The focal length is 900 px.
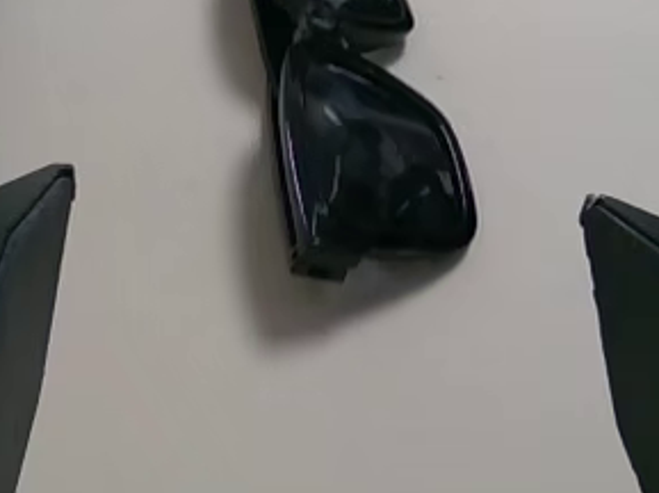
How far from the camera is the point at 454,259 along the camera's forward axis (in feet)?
0.755

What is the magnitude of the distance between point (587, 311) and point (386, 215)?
5.5cm

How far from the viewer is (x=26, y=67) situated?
257 millimetres

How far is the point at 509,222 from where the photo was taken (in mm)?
240

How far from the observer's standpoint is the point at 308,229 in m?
0.199

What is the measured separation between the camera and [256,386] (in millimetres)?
202

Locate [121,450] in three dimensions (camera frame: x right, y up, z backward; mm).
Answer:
(-44, -43, -189)

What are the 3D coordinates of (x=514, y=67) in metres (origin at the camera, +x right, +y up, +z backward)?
(0.057, 0.056, -0.279)

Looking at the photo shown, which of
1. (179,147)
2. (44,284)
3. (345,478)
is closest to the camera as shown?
(44,284)

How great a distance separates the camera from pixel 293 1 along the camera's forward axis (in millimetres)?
254

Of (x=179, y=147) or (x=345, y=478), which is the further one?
(x=179, y=147)

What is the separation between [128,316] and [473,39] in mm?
146

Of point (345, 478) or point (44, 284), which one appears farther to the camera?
point (345, 478)

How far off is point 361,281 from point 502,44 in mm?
108

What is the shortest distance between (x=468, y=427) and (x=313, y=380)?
0.035m

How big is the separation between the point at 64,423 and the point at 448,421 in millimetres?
83

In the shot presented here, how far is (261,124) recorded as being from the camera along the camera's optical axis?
252 mm

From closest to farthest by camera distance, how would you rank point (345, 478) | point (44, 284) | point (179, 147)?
point (44, 284)
point (345, 478)
point (179, 147)

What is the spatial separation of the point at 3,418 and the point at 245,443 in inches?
4.06

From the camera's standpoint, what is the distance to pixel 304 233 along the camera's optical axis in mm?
200

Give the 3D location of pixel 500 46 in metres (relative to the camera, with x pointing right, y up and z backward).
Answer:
(0.054, 0.063, -0.285)

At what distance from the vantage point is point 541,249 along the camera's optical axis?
0.235m

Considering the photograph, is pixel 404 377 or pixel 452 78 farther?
pixel 452 78
